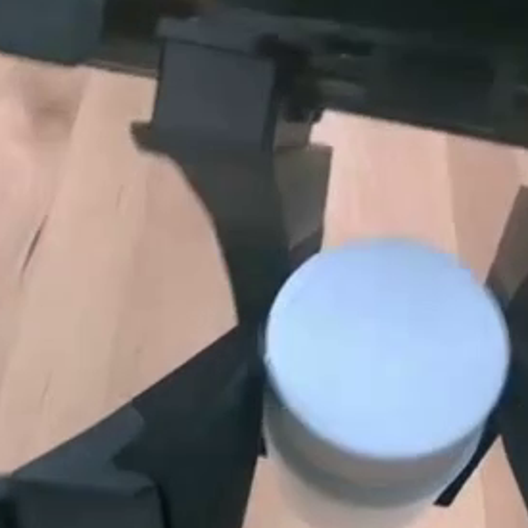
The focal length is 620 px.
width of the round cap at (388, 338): 3.6 cm
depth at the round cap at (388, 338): 9.4 cm
